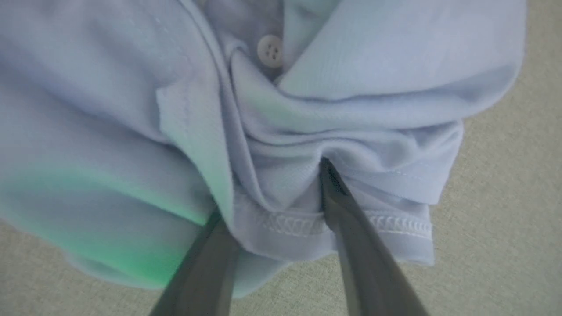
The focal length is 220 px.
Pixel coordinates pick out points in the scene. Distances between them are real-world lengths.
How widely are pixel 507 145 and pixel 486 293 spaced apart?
0.097 m

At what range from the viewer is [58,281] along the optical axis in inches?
4.45

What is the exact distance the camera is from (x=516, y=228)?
12.8cm

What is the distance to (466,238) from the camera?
4.90 inches

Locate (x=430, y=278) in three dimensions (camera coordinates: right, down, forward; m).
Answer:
(0.090, 0.078, 0.125)

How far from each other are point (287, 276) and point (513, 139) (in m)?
0.157

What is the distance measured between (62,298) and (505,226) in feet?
0.887

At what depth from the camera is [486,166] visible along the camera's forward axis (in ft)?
0.399

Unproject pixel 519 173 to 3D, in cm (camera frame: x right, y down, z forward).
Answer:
(14.8, 1.5, 12.5)

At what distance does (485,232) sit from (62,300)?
25.5 cm

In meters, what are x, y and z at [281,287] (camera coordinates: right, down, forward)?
(0.001, 0.077, 0.118)

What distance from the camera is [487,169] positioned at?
12.2cm

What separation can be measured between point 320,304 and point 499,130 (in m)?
0.147

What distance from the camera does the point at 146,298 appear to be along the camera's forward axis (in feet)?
0.371

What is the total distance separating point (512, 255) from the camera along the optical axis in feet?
0.426

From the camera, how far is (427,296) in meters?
0.126

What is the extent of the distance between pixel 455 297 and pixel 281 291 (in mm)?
112

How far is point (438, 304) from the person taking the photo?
12.8cm
